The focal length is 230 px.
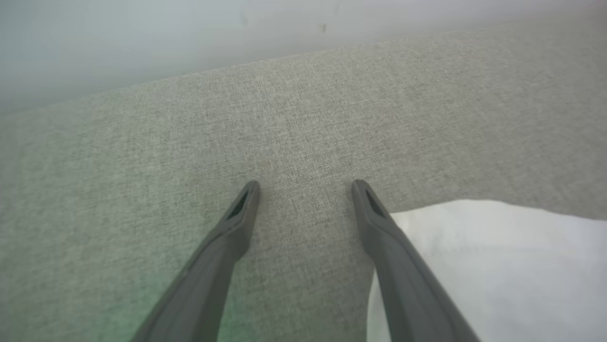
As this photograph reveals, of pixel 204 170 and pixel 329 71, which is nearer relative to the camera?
pixel 204 170

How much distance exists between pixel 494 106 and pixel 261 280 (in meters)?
0.165

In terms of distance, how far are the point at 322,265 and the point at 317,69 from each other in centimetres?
11.9

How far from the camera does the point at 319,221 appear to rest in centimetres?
10.7

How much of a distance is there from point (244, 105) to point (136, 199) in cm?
7.4

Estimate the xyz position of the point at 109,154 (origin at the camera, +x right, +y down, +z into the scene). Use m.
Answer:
(-0.101, -0.014, 0.117)

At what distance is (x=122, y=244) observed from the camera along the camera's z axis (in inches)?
3.86

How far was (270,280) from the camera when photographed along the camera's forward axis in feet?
0.312

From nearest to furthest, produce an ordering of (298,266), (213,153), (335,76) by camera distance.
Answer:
(298,266)
(213,153)
(335,76)

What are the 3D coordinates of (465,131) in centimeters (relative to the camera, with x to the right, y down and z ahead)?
(9.1, -2.8, 12.9)

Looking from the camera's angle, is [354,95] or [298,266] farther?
[354,95]

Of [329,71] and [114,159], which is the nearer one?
[114,159]

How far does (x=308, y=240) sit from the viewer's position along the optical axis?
10.3 cm

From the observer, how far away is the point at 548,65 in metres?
0.159

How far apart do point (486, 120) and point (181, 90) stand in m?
0.182

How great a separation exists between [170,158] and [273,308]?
88 millimetres

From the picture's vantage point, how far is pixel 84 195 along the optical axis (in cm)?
10.6

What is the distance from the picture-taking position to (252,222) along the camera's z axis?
9.7cm

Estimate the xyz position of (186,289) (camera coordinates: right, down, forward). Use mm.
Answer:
(-33, 30, 63)

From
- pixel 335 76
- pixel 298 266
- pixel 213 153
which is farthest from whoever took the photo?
pixel 335 76

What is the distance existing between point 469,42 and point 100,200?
0.222m

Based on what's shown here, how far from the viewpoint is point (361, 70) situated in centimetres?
14.9

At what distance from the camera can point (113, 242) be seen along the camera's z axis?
0.321 ft
